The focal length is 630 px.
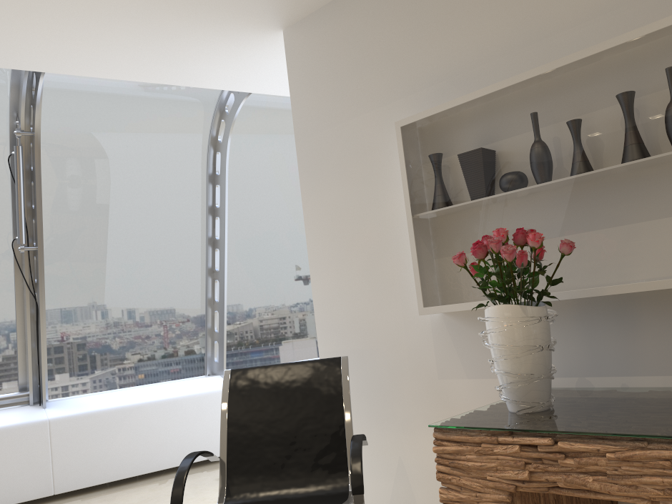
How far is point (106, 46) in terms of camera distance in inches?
150

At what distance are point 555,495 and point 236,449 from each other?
4.77ft

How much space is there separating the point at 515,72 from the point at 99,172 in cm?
383

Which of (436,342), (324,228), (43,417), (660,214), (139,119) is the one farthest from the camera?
(139,119)

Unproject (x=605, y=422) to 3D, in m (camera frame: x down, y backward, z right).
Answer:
(0.50, -1.85, 0.79)

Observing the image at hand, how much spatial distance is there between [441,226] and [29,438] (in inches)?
149

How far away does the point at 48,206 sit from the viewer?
17.1 ft

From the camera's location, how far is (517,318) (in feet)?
6.92

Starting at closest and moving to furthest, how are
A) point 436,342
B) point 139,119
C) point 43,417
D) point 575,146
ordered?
point 575,146
point 436,342
point 43,417
point 139,119

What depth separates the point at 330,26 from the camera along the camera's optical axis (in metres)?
3.56

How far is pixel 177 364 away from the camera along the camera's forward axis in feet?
19.7

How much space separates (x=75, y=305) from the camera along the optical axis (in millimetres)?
5434

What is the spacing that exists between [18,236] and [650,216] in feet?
14.5

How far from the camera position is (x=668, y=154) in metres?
2.16

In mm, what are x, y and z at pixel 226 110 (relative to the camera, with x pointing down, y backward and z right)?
(-1245, -5603, -964)

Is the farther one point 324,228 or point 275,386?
point 324,228

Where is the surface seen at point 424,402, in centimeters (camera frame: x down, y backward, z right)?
(75, -312, 44)

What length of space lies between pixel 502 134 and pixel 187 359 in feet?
14.1

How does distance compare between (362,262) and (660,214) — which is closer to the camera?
(660,214)

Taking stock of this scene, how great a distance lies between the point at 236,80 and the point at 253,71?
0.64 feet

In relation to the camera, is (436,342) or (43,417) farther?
(43,417)

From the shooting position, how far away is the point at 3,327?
5163 mm

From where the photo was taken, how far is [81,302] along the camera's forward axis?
546cm
